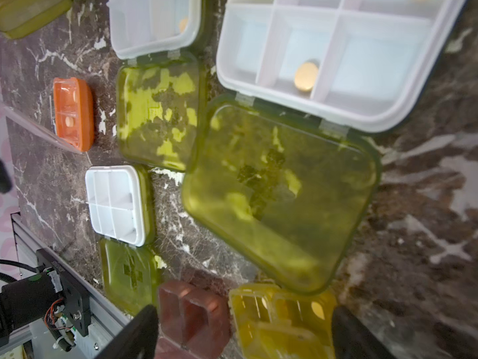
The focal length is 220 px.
**Which wording, farther from or closer to, turns 'the small yellow pillbox at (285, 327) is ___ the lens than the brown pillbox at (194, 321)' into a correct statement?**
closer to

**On a slide of this picture viewed from its printed side, which way from the small yellow pillbox at (285, 327) is the brown pillbox at (194, 321), left or right?**
left

**If this shot were printed on clear film and looked at from the front, would the small yellow pillbox at (285, 327) appear on the right or left of the brown pillbox at (194, 321)?**
right

